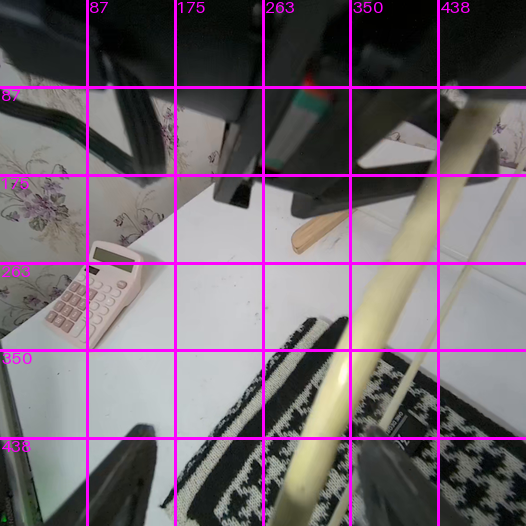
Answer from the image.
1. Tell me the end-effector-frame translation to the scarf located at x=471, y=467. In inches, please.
6.6 inches to the right, 5.6 inches down, 3.2 inches forward
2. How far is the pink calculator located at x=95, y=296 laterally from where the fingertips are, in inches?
9.2 inches to the left
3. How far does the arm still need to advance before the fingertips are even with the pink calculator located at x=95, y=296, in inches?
12.7 inches
